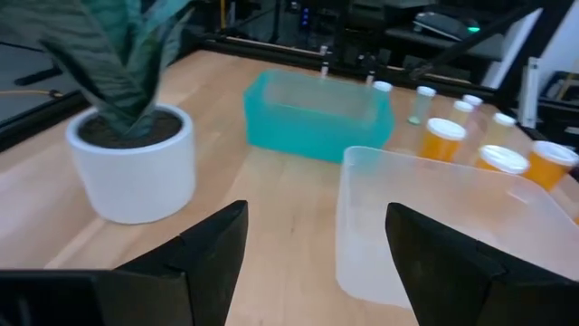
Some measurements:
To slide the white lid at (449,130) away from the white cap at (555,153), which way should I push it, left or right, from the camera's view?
Left
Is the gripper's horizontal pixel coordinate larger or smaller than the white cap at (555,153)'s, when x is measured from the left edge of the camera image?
Smaller
